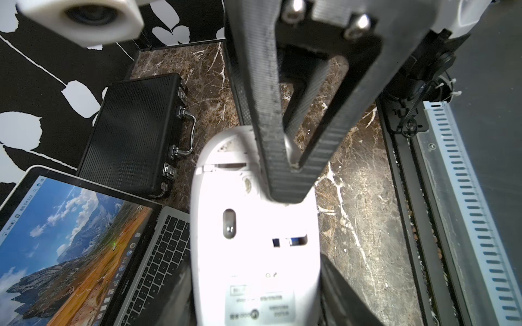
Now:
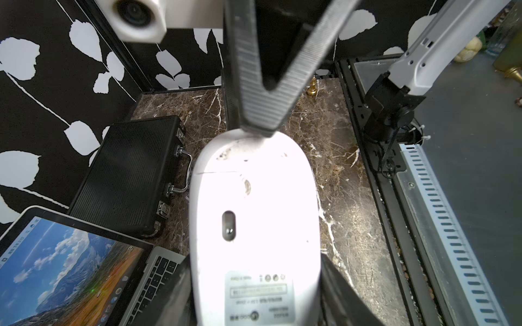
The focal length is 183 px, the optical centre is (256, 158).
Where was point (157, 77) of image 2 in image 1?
[154, 30]
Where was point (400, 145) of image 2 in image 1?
[425, 103]
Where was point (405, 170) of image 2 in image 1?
[427, 130]
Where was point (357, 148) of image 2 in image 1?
[375, 107]
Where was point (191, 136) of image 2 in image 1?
[194, 96]
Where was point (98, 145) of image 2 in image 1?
[98, 106]
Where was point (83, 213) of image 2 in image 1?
[91, 175]
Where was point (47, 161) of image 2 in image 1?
[49, 123]
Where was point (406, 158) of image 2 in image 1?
[429, 117]
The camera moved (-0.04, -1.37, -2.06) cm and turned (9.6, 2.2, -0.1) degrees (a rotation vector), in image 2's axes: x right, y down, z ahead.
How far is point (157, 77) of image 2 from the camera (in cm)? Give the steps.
Match in image 1: (154, 30)
Lens distortion: small, but non-square pixels can throw off triangulation
Depth by eye ~ 72.4 cm
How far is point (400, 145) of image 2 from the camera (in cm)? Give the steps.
Match in image 1: (425, 103)
Lens distortion: small
Without the rotation = (425, 103) rotated by (-9.6, -2.2, 0.1) degrees = (407, 137)
Shift in y = 137 - 145 = -8 px, too small to triangulate
Depth by eye ~ 44.3 cm
